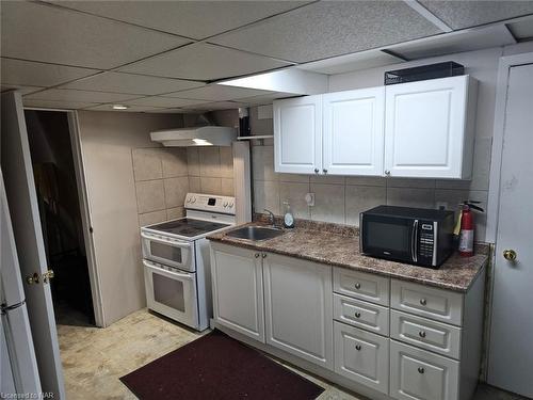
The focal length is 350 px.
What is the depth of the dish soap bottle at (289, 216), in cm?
301.2
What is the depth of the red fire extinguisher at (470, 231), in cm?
212.1
